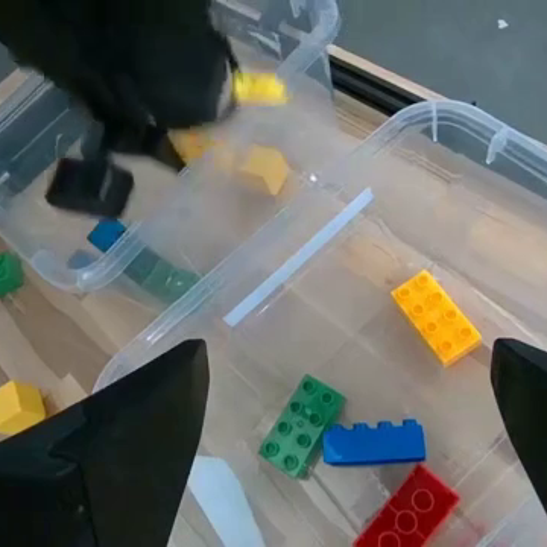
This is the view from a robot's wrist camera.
Could a parallel gripper set to 3 in close around the green block at (x=310, y=412)? Return a boolean.
True
The long blue block at (x=388, y=442): how long?
2.6 in
From the camera, how far is the green block at (x=310, y=412)?
13.7 in
